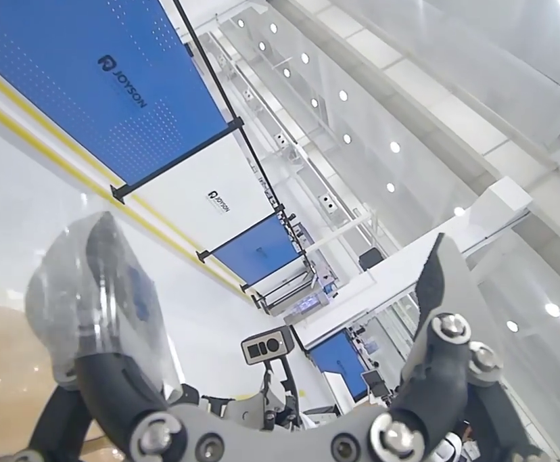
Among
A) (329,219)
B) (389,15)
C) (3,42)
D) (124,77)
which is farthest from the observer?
(329,219)

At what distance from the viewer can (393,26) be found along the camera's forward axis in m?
6.43

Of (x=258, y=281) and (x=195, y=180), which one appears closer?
(x=195, y=180)

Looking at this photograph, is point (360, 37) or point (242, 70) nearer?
point (360, 37)

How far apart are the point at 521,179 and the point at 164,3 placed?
5.65 meters

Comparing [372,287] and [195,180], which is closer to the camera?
[195,180]

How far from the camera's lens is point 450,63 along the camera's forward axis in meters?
5.77

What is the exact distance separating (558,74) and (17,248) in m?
6.30

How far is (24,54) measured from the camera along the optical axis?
61.89 inches

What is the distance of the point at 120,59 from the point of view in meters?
1.79

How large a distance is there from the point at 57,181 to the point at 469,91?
21.629ft

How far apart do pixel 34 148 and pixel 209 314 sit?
199.3 centimetres

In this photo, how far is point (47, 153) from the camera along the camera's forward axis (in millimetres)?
1861

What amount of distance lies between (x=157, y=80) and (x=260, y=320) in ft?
11.95

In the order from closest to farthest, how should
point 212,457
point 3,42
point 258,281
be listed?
point 212,457 < point 3,42 < point 258,281

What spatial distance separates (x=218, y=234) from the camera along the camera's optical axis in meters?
3.50

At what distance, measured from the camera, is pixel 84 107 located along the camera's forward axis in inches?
75.14

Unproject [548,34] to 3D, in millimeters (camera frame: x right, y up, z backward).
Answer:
(3696, 2699, -4092)

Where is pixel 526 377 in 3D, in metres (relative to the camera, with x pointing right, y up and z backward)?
(5.317, -3.192, -6.765)

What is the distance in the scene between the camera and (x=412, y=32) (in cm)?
611.1

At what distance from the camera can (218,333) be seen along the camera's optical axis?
306.9cm

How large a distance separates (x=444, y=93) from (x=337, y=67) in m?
2.85

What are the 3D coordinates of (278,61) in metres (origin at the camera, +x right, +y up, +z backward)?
(-0.030, 4.723, -8.781)
